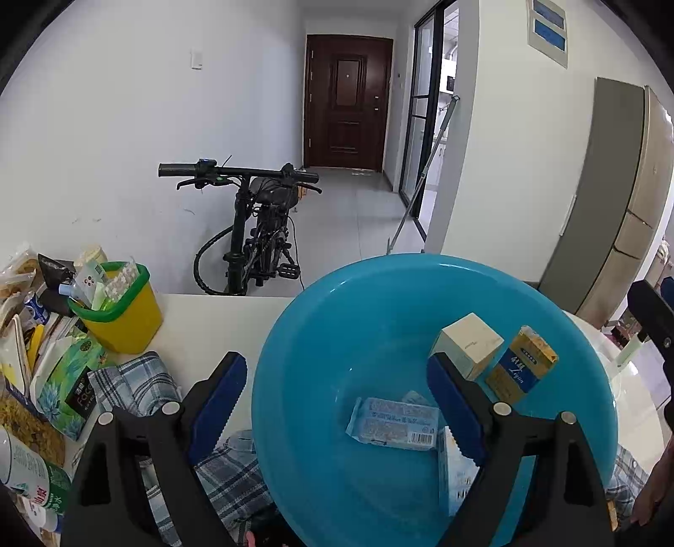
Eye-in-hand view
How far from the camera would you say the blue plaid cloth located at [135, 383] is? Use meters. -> 0.193 m
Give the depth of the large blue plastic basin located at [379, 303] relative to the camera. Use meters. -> 0.281 m
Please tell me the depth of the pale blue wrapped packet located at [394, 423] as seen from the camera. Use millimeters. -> 203 mm
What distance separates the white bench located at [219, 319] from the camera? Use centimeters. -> 32.7 cm
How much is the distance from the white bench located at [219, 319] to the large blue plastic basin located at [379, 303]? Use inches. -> 8.4 in
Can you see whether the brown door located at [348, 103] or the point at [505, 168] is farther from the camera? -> the brown door located at [348, 103]
